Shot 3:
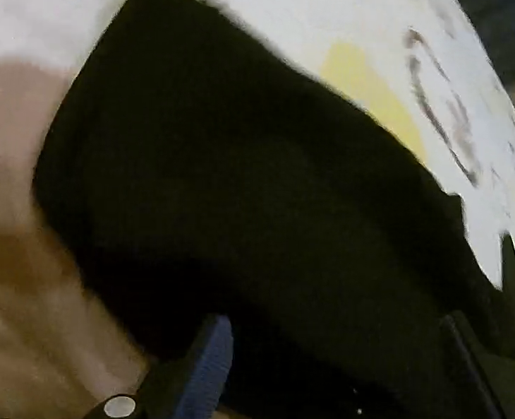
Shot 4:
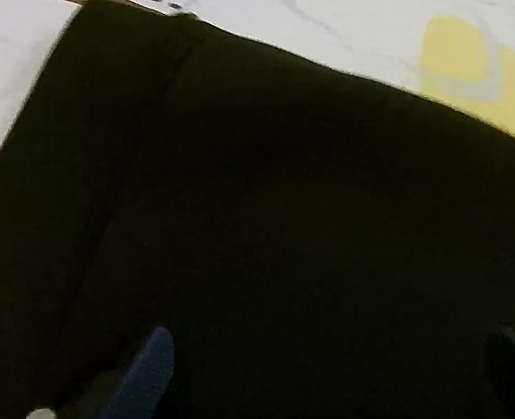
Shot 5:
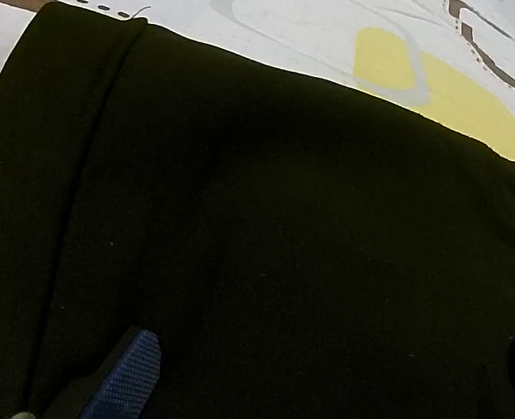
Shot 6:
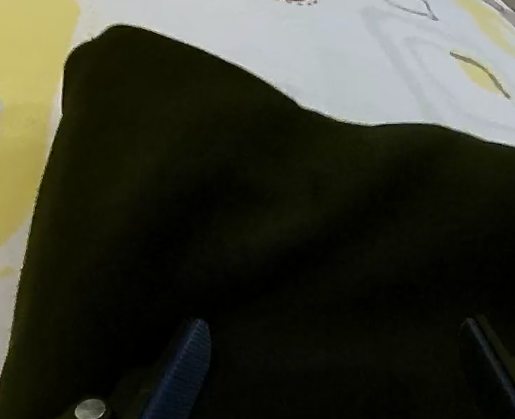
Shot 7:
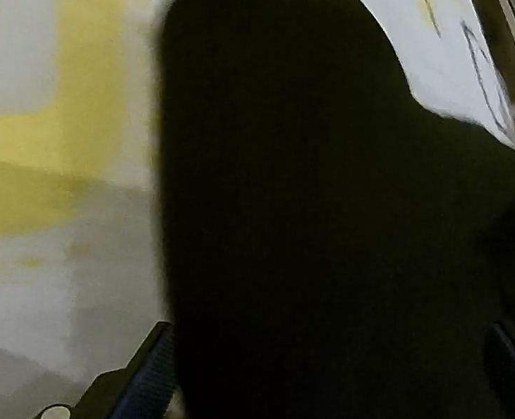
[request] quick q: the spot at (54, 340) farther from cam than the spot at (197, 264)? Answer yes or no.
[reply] No.
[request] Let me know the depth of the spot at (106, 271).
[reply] 11.4 centimeters.
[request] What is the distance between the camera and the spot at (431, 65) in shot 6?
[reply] 39.7 centimeters.
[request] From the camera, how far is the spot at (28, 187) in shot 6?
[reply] 15.8 centimeters.
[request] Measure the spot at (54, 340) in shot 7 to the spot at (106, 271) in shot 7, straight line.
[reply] 2.5 centimeters.
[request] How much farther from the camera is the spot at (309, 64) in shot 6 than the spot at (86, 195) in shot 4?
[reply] 17.3 centimeters.
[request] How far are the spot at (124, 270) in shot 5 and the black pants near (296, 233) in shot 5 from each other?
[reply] 5.6 centimeters.
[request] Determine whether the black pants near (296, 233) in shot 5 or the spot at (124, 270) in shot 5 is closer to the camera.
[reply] The spot at (124, 270) in shot 5.
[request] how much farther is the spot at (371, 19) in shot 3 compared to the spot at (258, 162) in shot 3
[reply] 28.5 centimeters.
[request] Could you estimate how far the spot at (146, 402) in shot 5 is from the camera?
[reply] 9.7 centimeters.
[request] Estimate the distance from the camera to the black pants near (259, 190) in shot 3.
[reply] 20.2 centimeters.
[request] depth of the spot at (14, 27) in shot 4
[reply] 17.0 centimeters.
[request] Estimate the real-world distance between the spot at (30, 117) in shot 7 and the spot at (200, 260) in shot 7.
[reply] 6.5 centimeters.
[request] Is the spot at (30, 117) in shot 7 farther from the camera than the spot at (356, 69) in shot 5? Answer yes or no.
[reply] No.
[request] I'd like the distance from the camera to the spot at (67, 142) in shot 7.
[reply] 11.3 centimeters.
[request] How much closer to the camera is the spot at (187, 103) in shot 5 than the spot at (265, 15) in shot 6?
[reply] 18.5 centimeters.
